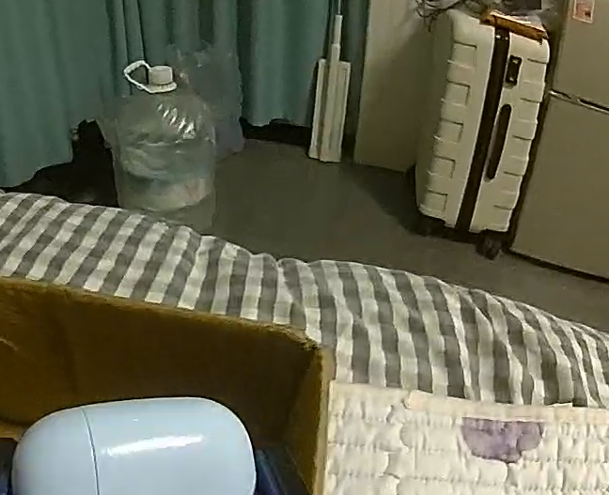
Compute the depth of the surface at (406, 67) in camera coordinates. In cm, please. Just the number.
186.6

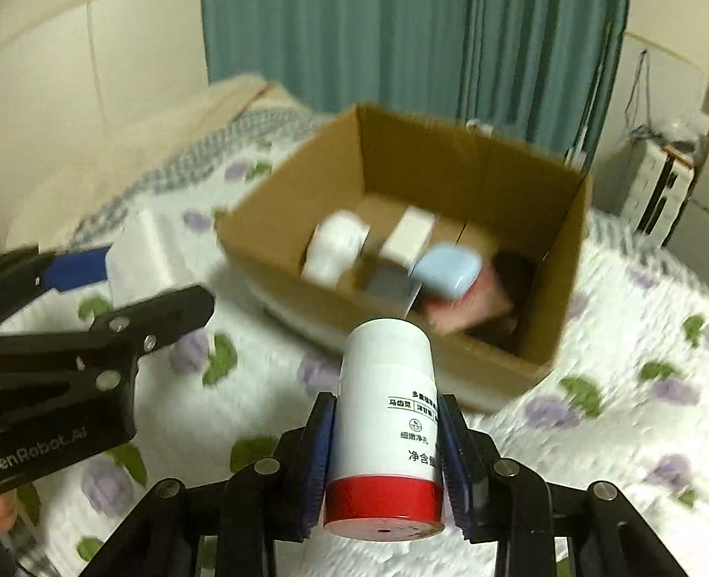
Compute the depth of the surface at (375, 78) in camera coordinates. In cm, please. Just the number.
135.2

